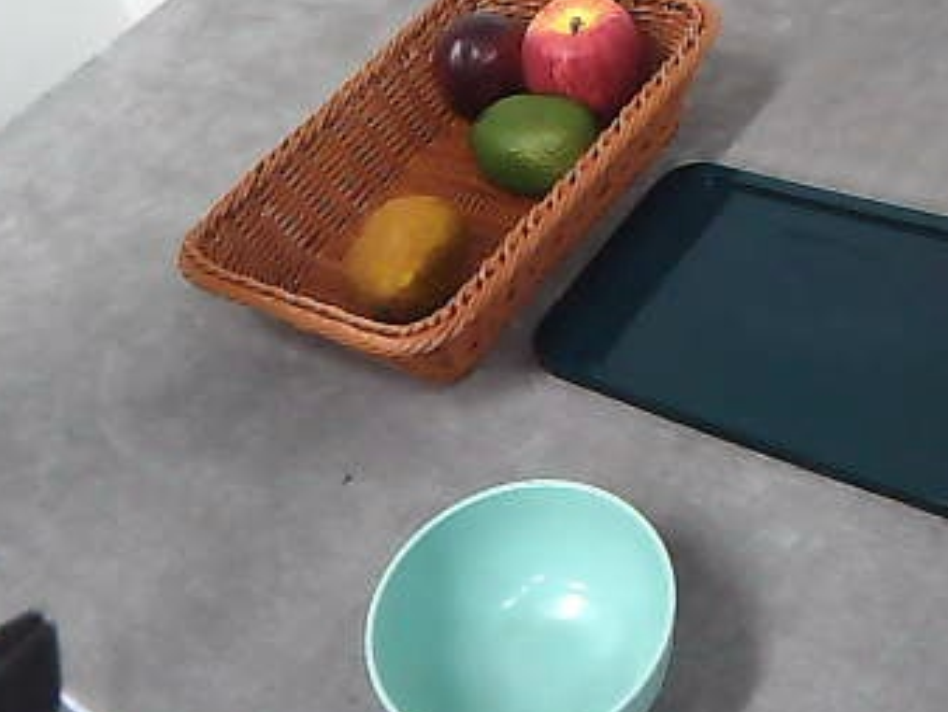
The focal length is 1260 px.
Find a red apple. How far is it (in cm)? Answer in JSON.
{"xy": [584, 43], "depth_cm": 68.6}
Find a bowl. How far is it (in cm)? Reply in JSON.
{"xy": [520, 615], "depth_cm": 52.3}
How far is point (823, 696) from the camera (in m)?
0.48
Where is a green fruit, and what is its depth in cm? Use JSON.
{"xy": [528, 138], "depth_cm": 67.2}
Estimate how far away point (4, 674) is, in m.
0.11
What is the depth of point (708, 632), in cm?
51.1
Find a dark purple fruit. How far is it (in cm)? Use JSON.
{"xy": [478, 63], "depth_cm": 72.5}
